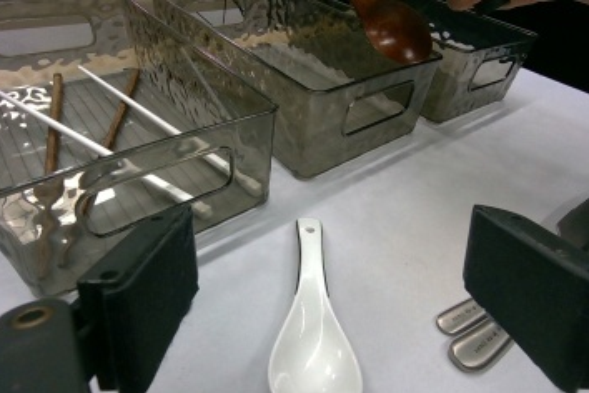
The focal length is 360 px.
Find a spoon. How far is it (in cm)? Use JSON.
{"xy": [396, 29], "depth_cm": 29.4}
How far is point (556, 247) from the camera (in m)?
0.073
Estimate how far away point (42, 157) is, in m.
0.272
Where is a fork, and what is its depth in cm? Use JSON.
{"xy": [485, 342], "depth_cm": 19.4}
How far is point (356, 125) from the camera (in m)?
0.349
